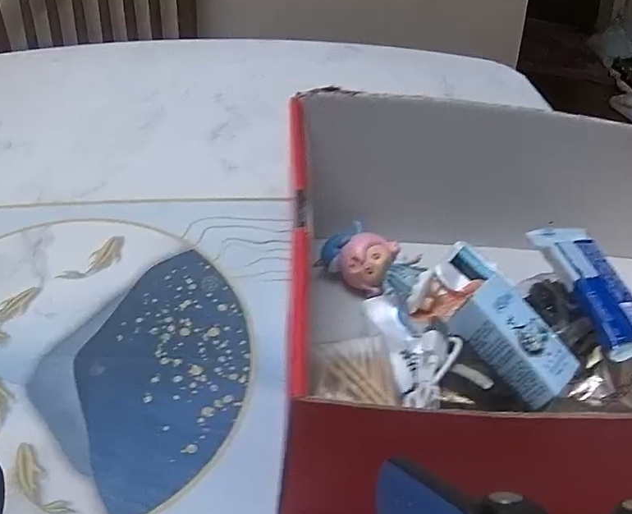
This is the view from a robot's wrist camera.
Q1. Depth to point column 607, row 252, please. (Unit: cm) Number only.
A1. 40.3

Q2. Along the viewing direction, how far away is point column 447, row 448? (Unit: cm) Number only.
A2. 19.9

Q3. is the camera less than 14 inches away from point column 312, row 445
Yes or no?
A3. yes

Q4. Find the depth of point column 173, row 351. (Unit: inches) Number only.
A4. 12.6

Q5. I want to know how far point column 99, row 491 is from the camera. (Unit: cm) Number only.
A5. 25.3

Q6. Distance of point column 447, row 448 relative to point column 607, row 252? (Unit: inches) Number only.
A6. 10.7

